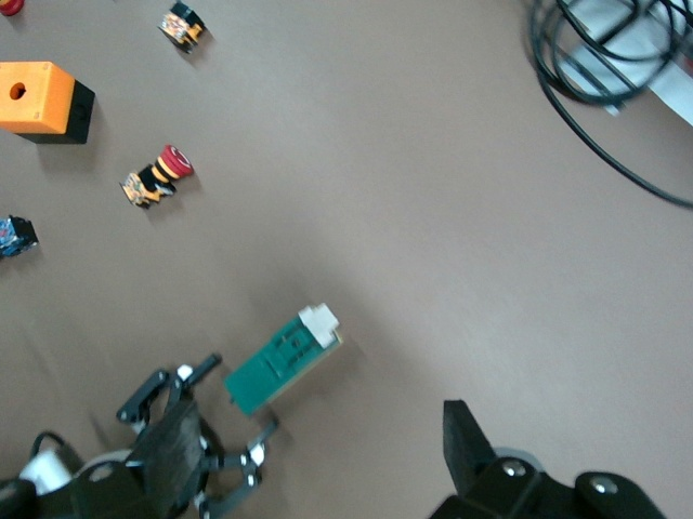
**Question:** What's the 3D distance point (53,435) to point (646,291)?
**Answer:** roughly 0.643 m

**Question:** Estimate how far from the lens point (20,121) is.
**Answer:** roughly 0.465 m

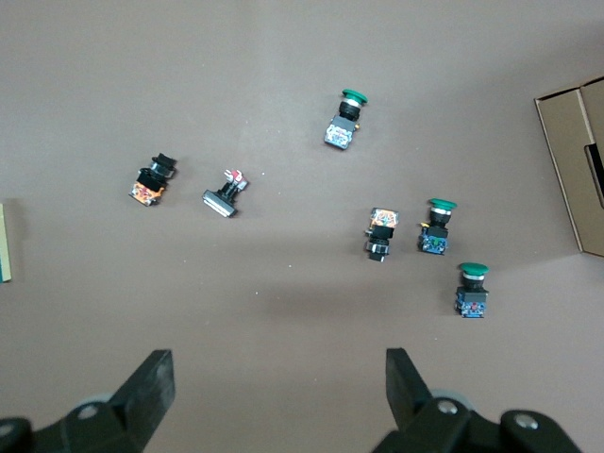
**Question:** What's the 3D distance point (259,394) to point (133,360)?
**Answer:** roughly 0.211 m

**Question:** Estimate how far from the lens point (133,360) is.
**Answer:** roughly 0.589 m

